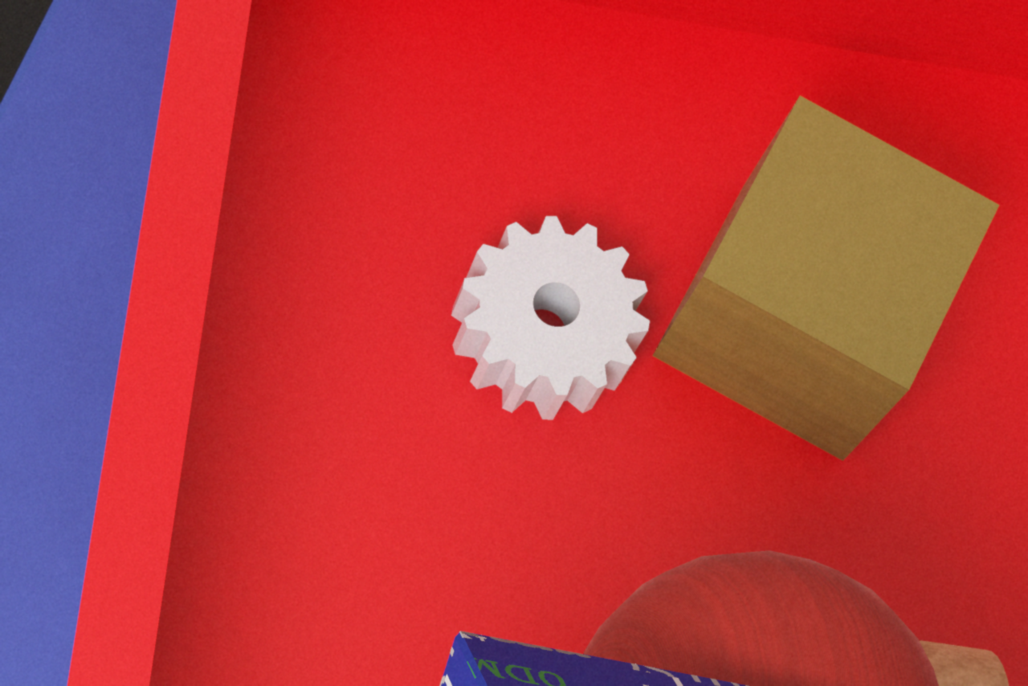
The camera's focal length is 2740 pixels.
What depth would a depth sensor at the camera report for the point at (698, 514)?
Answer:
55 centimeters.
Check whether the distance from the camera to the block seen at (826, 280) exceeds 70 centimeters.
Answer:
No.
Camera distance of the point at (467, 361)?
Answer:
55 centimeters.
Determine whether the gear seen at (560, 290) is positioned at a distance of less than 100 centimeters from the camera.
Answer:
Yes.
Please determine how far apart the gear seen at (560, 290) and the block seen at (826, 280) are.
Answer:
6 centimeters.
